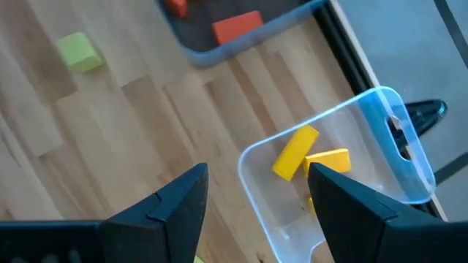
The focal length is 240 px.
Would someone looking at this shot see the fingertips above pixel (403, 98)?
No.
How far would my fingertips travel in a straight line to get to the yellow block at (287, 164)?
20.1 centimeters.
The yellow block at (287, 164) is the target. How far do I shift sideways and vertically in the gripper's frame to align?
5.0 centimeters to the right, 8.9 centimeters down.
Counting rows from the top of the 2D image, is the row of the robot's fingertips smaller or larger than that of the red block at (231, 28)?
Larger.
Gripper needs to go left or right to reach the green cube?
Left.
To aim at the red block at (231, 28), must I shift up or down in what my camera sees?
Up.
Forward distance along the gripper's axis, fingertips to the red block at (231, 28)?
23.5 centimeters.
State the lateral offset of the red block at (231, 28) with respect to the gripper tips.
2.1 centimeters to the left.
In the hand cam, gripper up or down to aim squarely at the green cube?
Up.
